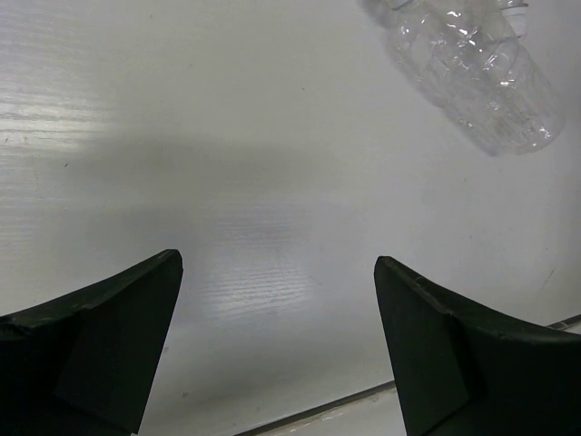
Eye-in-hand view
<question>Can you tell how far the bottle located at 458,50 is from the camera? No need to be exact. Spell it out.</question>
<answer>Thirty-two centimetres</answer>
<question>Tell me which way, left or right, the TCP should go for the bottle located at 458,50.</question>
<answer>Right</answer>
